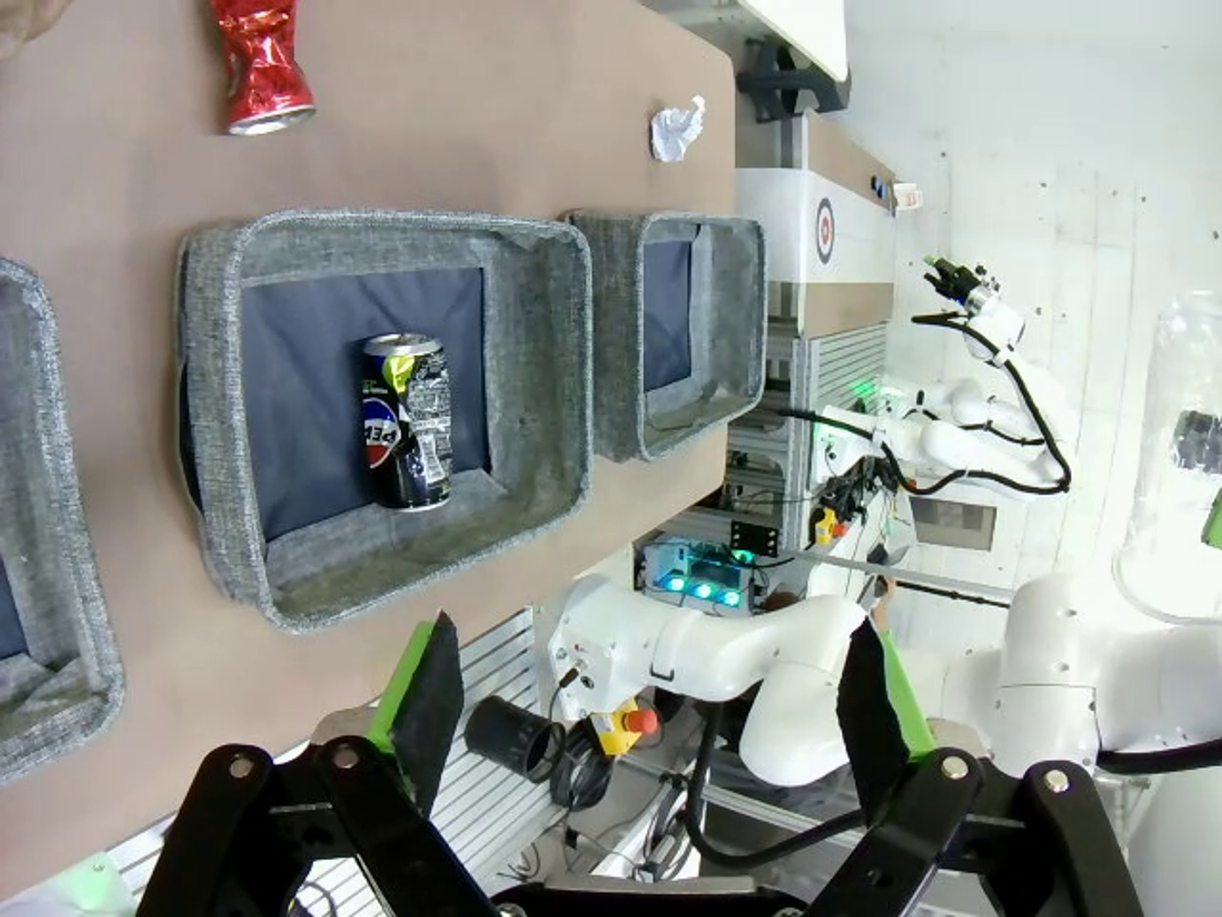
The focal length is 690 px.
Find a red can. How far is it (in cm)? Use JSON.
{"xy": [270, 94], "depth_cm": 29.9}
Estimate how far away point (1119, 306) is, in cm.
239.8
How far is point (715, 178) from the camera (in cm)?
82.0
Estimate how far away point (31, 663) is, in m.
0.257
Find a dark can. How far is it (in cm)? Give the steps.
Pixel: (405, 386)
Endpoints: (403, 333), (409, 509)
Size in pixels = sqrt((409 - 403)^2 + (509 - 333)^2) = 176 px
True size: about 11.4 cm
Distance from the camera = focal length * true size / size in pixels = 690 * 11.4 / 176 = 44.7 cm
